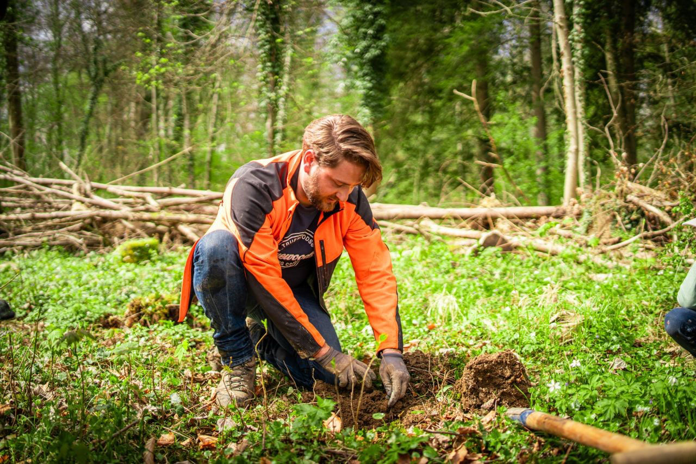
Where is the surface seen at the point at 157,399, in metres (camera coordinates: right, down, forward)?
(-0.95, 0.83, 2.34)

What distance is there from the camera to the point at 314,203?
8.34 feet

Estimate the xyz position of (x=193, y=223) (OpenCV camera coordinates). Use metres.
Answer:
(-2.33, -0.12, 7.08)

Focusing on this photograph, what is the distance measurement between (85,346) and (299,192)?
187cm

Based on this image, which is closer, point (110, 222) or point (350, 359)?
point (350, 359)

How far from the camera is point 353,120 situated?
241 cm

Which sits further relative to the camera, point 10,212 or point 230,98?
point 230,98

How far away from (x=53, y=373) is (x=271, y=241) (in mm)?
1330

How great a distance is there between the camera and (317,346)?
7.93 feet

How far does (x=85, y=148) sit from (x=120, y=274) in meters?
12.1

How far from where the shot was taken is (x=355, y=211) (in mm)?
2715

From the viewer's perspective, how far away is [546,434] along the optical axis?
191 cm

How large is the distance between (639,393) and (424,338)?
4.89 ft

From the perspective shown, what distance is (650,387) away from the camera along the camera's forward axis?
2061 mm

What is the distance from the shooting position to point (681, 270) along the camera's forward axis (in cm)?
365

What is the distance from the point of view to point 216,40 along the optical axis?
9688 millimetres

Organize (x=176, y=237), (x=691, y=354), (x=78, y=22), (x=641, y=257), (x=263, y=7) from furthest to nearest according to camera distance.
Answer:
(x=78, y=22) > (x=263, y=7) > (x=176, y=237) > (x=641, y=257) > (x=691, y=354)

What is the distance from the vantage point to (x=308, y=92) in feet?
53.3

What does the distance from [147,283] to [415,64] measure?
8.21 meters

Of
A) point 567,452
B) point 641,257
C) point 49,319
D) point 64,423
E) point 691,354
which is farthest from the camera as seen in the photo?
point 641,257

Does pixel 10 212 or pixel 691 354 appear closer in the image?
pixel 691 354

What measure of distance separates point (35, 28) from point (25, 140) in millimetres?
3335

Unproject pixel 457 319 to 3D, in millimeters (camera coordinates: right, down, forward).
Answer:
(823, 661, 3551)
